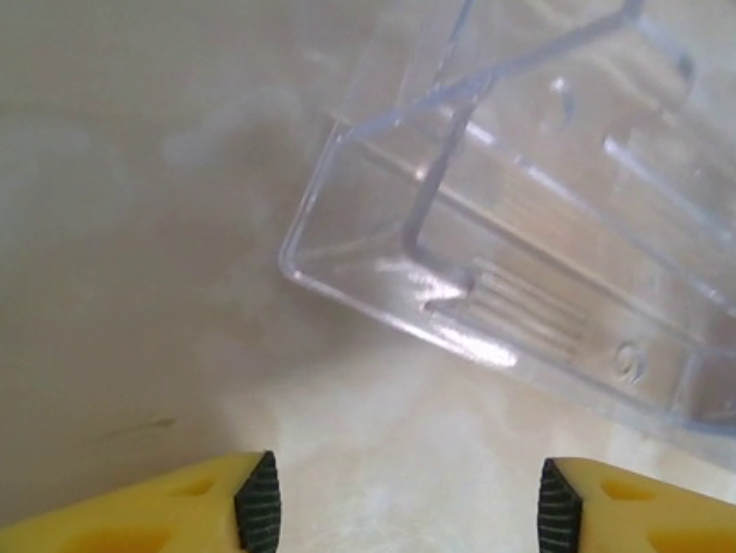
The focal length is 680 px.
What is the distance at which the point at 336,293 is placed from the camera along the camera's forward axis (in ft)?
0.35

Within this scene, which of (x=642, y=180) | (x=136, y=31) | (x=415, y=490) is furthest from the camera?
(x=642, y=180)

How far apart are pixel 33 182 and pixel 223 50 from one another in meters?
0.03

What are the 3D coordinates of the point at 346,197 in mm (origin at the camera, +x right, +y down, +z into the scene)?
(-3, -12, 105)

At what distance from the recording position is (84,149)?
0.09 m

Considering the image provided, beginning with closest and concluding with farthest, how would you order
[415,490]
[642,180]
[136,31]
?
1. [136,31]
2. [415,490]
3. [642,180]

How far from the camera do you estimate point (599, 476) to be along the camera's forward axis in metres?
0.08

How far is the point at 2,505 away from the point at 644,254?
0.12 meters

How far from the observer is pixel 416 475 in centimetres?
11.7

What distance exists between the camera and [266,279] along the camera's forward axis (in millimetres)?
100

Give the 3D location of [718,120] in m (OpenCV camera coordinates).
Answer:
(0.086, -0.038, 0.159)

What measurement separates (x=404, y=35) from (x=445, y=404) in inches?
2.48

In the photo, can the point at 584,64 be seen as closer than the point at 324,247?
No

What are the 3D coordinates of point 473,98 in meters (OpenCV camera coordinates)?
(0.018, -0.031, 0.115)

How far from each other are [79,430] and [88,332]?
0.01 meters

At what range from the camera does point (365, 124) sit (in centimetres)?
10.5

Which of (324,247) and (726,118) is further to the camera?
(726,118)

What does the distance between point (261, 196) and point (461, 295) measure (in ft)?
0.13

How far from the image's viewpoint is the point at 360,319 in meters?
0.11

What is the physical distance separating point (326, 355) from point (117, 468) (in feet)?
0.11

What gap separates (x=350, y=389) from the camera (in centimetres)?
10.9

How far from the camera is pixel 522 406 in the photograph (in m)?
0.13

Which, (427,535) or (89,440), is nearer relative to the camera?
(89,440)
